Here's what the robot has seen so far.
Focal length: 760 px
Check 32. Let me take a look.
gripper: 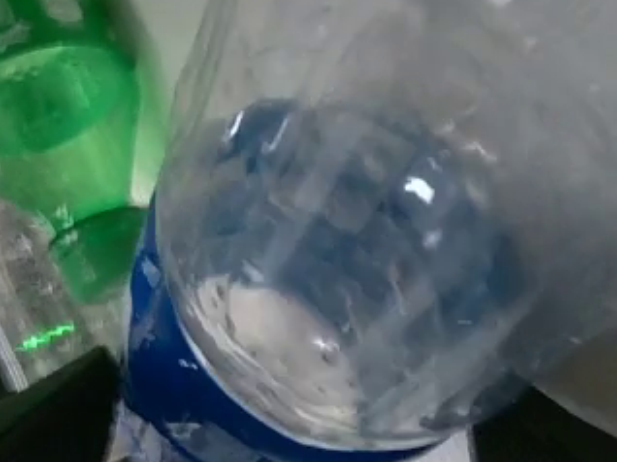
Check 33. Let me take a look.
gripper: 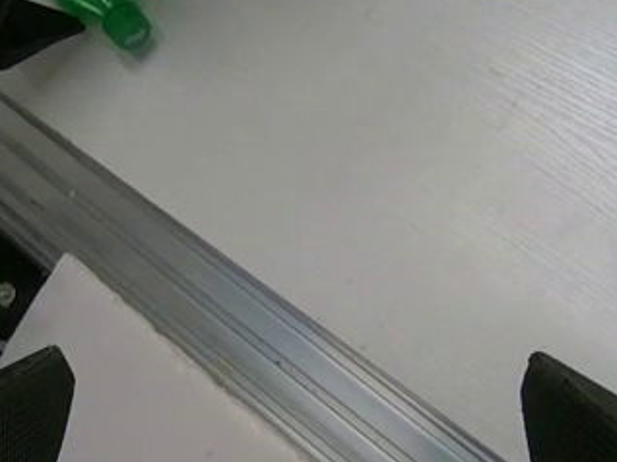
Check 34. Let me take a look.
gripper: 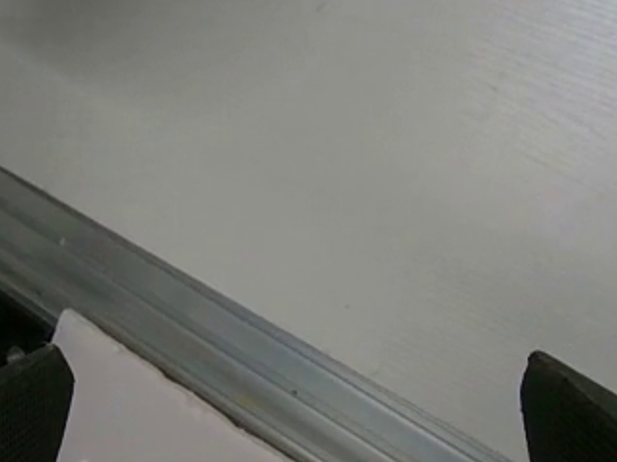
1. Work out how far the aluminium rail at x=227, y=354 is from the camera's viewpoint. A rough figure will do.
53 cm
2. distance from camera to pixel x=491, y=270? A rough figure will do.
45 cm
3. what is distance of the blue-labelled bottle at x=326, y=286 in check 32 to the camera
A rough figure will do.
10 cm
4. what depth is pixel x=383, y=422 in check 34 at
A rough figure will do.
49 cm
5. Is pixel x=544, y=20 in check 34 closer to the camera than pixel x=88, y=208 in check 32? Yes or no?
no
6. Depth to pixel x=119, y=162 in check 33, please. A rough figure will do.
61 cm
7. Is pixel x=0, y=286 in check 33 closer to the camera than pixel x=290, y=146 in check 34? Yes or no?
no
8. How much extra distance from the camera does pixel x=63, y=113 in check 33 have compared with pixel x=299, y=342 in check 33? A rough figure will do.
10 cm
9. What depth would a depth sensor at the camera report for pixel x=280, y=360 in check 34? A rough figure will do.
52 cm
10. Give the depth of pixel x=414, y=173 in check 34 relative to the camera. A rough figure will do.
47 cm
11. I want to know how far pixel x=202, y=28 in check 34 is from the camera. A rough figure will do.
53 cm
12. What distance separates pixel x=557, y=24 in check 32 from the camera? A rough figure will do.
11 cm
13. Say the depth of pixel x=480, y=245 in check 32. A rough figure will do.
10 cm
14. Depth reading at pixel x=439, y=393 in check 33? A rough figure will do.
50 cm
